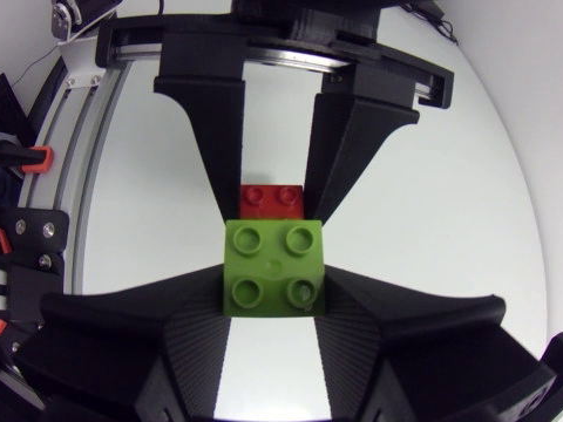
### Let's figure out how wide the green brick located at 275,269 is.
Approximately 3.2 cm.

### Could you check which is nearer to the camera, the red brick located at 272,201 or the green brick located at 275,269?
The green brick.

